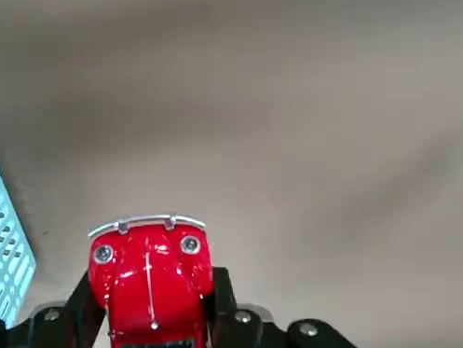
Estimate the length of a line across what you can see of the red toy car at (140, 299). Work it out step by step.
Physical size ≈ 3.7 cm
Edges: (97, 299), (202, 299)
Apparent size = 202 - 97 = 105 px
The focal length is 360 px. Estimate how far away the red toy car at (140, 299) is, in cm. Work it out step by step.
Depth = focal length · physical size / apparent size = 360 · 3.7 / 105 = 12.7 cm
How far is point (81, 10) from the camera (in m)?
0.378
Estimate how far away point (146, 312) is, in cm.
12.2
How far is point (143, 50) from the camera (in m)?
0.395
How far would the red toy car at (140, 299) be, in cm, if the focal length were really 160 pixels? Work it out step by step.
Depth = focal length · physical size / apparent size = 160 · 3.7 / 105 = 5.6 cm
